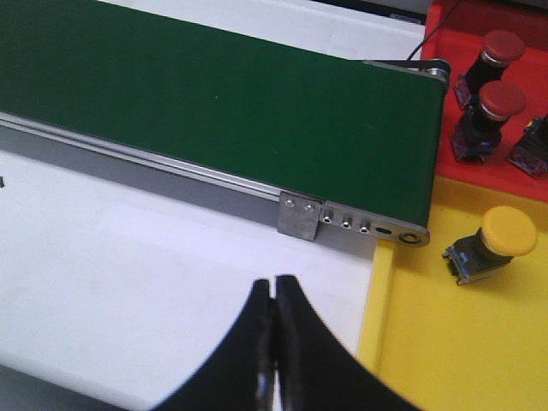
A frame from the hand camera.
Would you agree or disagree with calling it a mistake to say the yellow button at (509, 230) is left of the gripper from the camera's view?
agree
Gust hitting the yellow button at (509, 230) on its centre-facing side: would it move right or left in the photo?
right
